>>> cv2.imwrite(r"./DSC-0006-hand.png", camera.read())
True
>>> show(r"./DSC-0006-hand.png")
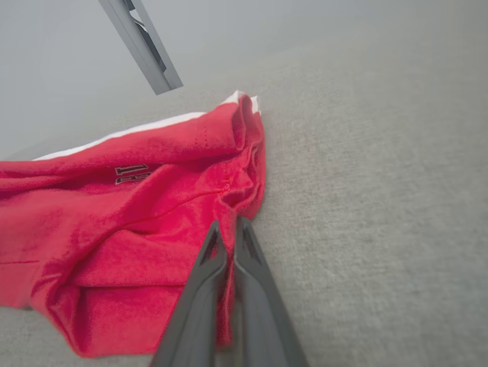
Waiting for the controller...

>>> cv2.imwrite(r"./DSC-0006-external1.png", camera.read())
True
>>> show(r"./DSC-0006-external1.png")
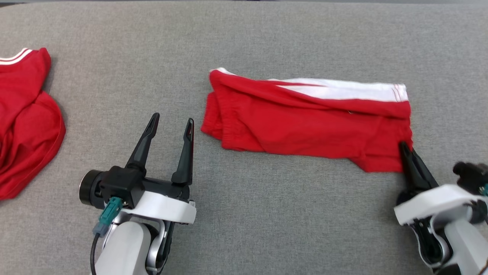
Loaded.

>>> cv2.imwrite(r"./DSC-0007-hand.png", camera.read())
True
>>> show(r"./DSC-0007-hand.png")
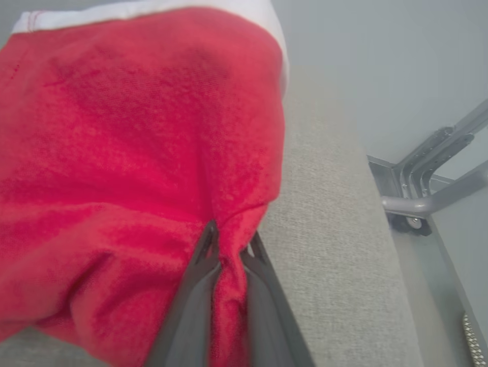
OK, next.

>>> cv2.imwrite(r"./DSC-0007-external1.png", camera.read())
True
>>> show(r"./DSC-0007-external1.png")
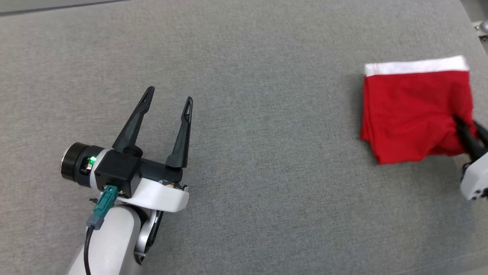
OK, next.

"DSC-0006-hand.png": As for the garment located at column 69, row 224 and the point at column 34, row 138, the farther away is the point at column 34, row 138.
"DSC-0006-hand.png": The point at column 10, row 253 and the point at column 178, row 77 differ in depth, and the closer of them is the point at column 10, row 253.
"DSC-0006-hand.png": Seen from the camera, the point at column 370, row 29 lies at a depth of 22.1 centimeters.
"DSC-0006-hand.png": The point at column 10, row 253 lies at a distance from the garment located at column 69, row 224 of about 3.8 centimeters.
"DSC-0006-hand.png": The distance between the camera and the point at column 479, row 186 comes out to 9.1 centimeters.
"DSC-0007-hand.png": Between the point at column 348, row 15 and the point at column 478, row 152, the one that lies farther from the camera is the point at column 478, row 152.
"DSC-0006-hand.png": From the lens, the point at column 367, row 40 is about 20.5 centimeters away.
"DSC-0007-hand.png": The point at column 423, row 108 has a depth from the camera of 61.3 centimeters.
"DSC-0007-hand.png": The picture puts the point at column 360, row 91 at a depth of 60.1 centimeters.
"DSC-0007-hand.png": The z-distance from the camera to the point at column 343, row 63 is 55.7 centimeters.
